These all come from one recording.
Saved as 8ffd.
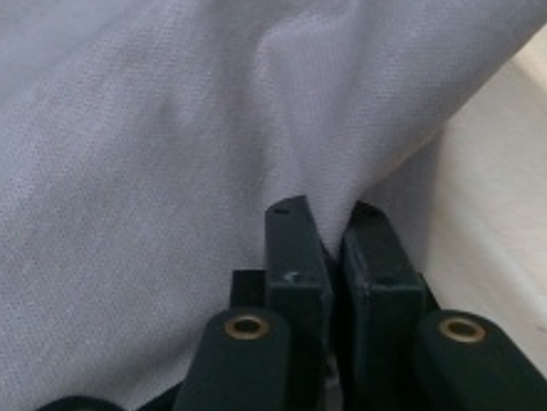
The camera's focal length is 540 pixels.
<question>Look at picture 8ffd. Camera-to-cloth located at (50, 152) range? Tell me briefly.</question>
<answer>9.2 cm or so.</answer>
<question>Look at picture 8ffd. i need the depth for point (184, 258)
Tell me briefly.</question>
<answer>Somewhere near 9.7 cm.</answer>
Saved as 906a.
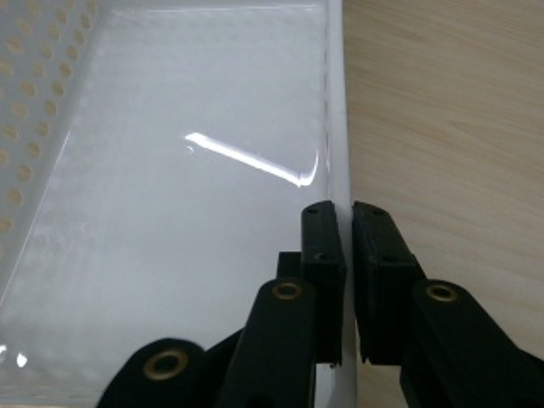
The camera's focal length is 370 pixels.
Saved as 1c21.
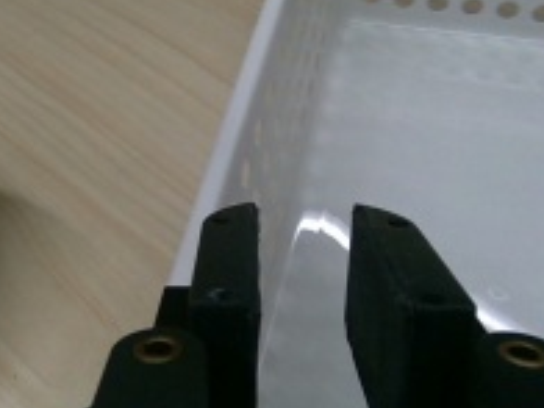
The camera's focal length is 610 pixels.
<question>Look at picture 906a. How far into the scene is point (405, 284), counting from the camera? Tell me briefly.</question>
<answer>Around 6.9 cm.</answer>
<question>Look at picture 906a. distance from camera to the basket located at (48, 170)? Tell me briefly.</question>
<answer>About 21.5 cm from the camera.</answer>
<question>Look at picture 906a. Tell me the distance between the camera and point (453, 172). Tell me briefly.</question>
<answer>I'd estimate 18.5 cm.</answer>
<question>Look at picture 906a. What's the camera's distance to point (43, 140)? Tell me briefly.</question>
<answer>It's roughly 21.2 cm from the lens.</answer>
